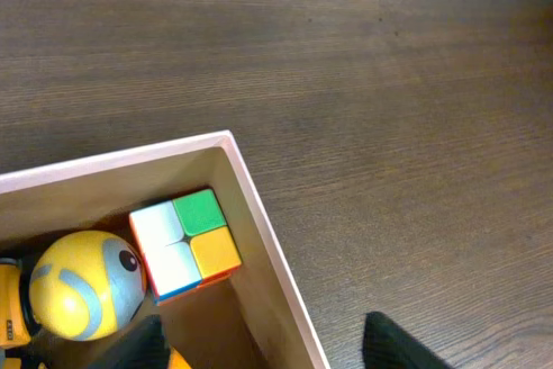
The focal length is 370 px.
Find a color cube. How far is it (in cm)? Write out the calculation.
Position in the image: (181, 232)
Endpoints: (171, 200), (199, 285)
Size in the image = sqrt((199 - 171)^2 + (285 - 200)^2) = 89 px
Actual size: about 5.2 cm
Depth = focal length * actual size / size in the image = 370 * 5.2 / 89 = 21.6 cm
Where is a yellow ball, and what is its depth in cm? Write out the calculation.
Position in the image: (89, 286)
Endpoints: (43, 256), (132, 315)
Size in the image = sqrt((132 - 43)^2 + (315 - 256)^2) = 107 px
Actual size: about 5.4 cm
Depth = focal length * actual size / size in the image = 370 * 5.4 / 107 = 18.7 cm
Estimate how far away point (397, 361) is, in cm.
7.2
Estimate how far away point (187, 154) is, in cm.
18.4
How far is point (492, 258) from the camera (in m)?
0.34
